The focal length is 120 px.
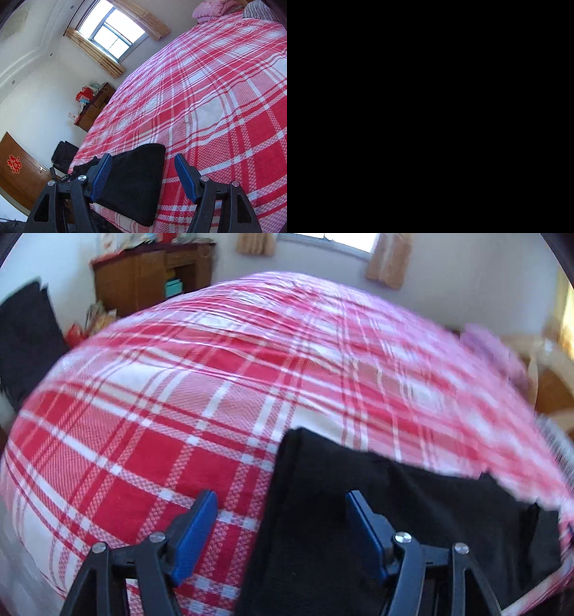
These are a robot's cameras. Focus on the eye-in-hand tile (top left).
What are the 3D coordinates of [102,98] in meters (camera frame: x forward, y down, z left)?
(2.493, -0.432, 0.929)

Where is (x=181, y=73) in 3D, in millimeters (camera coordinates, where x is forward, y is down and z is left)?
(361, -150, -129)

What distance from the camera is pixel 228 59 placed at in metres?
0.200

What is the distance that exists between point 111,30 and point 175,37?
4.475 feet

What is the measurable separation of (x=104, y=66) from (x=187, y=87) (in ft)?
8.401

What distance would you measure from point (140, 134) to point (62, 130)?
2.459 m

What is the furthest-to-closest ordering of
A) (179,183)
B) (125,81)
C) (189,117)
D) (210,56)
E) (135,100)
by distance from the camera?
(125,81)
(135,100)
(210,56)
(189,117)
(179,183)

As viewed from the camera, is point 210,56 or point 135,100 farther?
point 135,100

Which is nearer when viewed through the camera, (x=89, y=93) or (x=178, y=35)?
(x=178, y=35)

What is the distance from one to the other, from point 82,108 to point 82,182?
2.523 metres

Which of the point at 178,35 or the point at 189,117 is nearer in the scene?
the point at 189,117

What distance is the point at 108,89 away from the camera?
2.682 meters

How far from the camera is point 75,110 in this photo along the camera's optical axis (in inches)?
93.62

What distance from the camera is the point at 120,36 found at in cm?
200.0

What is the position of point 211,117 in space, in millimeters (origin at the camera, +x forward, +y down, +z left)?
(143, 0, -96)

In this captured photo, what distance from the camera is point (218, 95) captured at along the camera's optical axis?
150 mm

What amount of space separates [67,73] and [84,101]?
1.220 m

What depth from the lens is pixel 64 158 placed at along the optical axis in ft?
5.672

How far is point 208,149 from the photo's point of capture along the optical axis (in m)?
0.119

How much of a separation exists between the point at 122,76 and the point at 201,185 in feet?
9.155

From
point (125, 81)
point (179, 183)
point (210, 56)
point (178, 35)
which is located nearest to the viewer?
point (179, 183)

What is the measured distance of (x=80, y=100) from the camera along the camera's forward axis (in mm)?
2431

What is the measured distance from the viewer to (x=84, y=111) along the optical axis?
2.061 m
